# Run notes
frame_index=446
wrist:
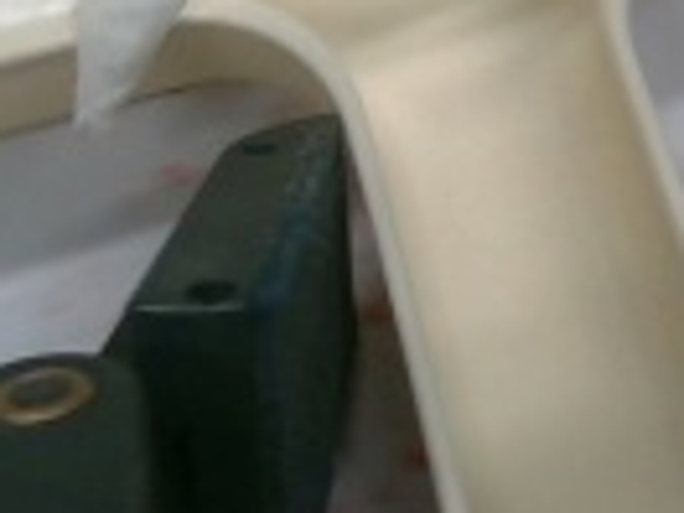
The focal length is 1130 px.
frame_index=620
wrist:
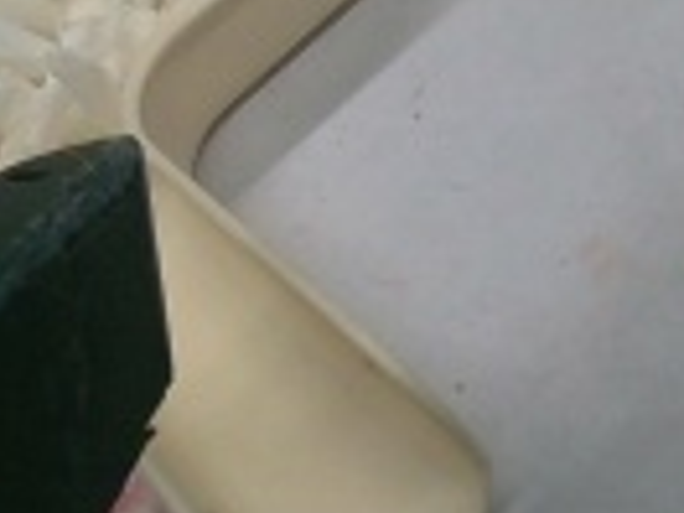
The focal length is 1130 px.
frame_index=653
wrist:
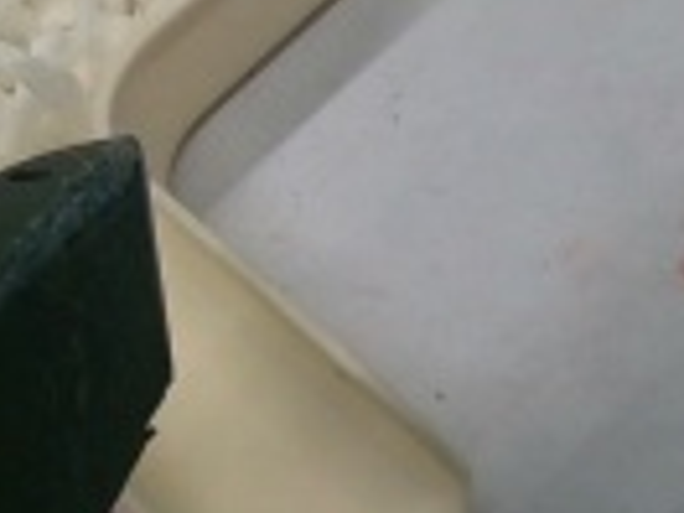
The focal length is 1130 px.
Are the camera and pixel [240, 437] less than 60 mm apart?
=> no
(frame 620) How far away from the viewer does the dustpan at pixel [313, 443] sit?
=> approximately 140 mm
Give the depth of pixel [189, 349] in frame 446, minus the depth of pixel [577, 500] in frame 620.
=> -50 mm
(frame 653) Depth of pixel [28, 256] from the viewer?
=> approximately 87 mm
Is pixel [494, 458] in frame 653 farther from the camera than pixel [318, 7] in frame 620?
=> no
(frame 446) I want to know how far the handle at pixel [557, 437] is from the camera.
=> approximately 94 mm
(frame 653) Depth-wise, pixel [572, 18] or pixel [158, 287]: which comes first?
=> pixel [158, 287]
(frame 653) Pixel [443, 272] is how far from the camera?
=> approximately 143 mm
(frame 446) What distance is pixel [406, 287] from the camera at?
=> approximately 98 mm
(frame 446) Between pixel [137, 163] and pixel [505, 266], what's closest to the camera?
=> pixel [505, 266]
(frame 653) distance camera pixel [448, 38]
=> approximately 162 mm
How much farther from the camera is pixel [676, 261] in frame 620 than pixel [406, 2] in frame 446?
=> 30 mm
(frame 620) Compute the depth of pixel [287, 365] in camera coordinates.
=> approximately 146 mm
